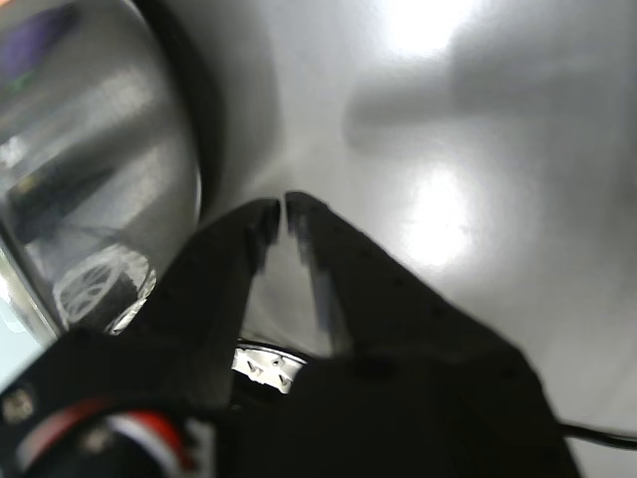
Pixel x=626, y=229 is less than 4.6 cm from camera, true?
no
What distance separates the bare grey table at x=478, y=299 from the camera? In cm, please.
15.1 cm
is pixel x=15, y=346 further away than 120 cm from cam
no
